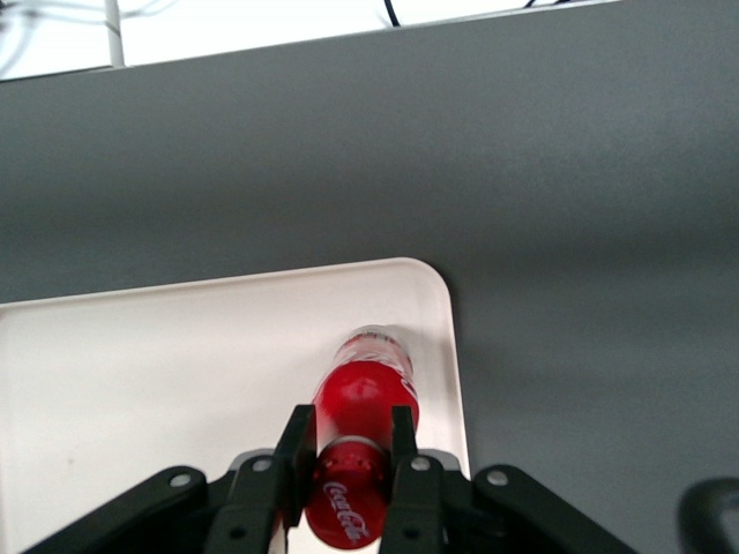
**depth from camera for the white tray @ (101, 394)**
34.5 cm

